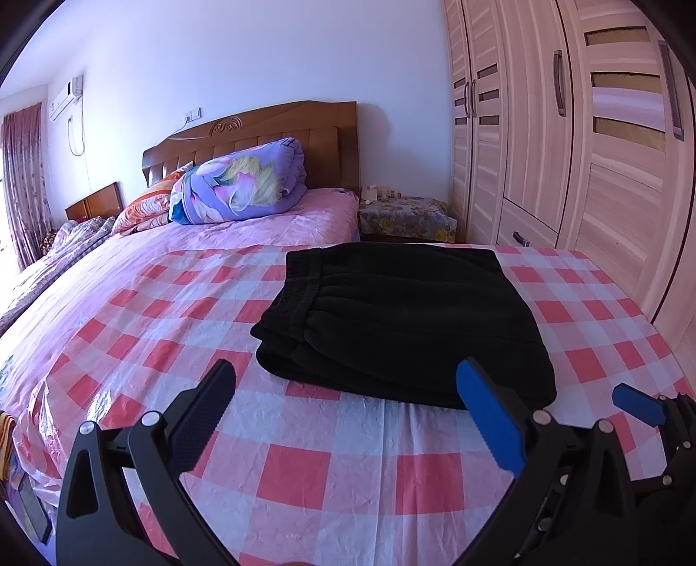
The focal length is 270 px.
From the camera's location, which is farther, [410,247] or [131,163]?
[131,163]

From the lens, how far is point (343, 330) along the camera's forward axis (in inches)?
9.71

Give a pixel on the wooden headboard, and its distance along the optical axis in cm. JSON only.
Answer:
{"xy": [270, 131], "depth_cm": 152.7}

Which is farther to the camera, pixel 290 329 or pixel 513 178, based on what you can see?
pixel 513 178

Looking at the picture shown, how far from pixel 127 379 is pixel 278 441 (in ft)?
0.84

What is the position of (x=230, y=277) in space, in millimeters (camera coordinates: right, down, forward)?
(-227, -21, 495)

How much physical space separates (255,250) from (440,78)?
5.673ft

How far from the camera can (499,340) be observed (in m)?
0.23

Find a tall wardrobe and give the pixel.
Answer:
(587, 153)

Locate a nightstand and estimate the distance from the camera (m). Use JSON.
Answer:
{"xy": [405, 218], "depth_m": 1.491}

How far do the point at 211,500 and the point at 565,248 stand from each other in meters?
0.92

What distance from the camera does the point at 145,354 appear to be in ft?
1.05

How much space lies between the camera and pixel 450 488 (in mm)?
171

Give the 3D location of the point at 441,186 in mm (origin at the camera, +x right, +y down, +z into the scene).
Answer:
(676, -719, 1742)

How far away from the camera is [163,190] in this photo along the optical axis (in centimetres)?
134.9

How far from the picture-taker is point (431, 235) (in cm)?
149.9

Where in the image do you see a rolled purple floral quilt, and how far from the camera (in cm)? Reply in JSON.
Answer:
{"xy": [244, 181], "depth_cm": 113.2}

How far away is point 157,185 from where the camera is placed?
1405mm

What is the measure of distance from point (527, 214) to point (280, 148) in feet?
3.84

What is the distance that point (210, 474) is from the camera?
0.613 ft

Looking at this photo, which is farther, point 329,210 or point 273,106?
point 273,106

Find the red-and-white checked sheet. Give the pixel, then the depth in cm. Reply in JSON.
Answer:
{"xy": [305, 470], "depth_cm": 19.9}
